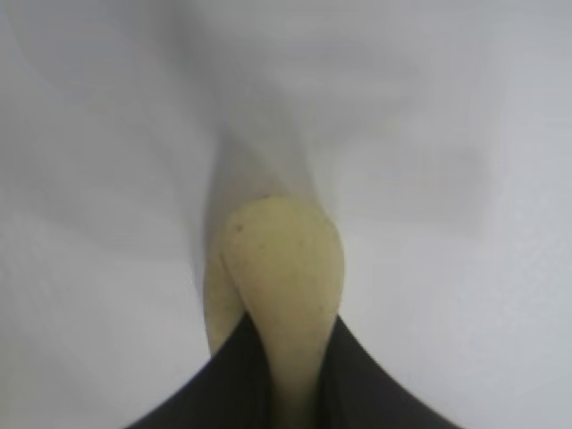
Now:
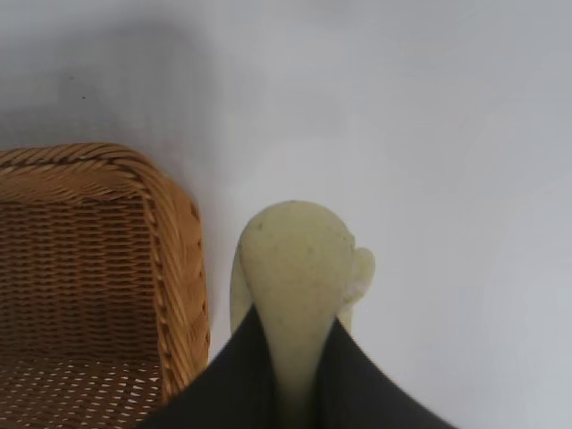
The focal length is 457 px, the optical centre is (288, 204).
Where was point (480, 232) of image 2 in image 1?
[469, 152]
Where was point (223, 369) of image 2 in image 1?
on the gripper
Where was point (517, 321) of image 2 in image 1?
[539, 311]
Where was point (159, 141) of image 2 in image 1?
out of view
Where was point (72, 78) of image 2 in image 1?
out of view
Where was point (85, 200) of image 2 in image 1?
out of view
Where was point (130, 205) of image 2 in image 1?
out of view
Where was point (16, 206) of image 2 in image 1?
out of view
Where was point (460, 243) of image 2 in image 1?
[427, 179]
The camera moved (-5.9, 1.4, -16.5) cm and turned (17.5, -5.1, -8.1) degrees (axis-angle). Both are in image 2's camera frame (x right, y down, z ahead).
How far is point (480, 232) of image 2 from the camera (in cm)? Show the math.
In image 1: (469, 152)
Lens distortion: small
Without the rotation = (469, 152) rotated by (-17.5, 5.1, 8.1) degrees = (518, 324)
Parallax in y = 324 - 232 = 92 px
Pixels from centre = 324 - 204 = 120 px
Depth = (focal length * move down - pixels from centre * move ahead) / parallax = (457 * 1.4 - 120 * (-16.5)) / 92 = (639.8 - (-1980)) / 92 = 2619.8 / 92 = 28.5 cm
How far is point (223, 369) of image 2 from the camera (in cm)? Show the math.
In image 1: it moves with the camera, so can't triangulate
Depth ~ 8.1 cm
